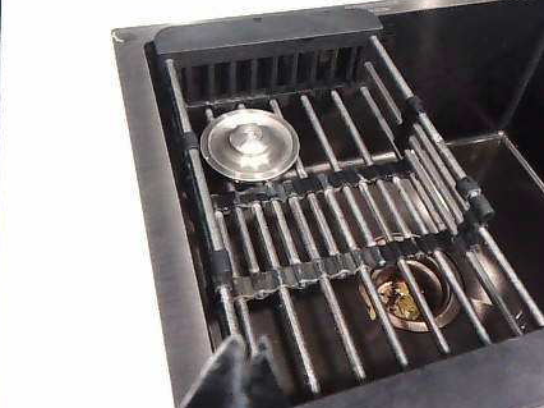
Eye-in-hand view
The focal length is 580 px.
| distance, fingertips to the round metal drain cover at x=249, y=145 | 41.0 cm |
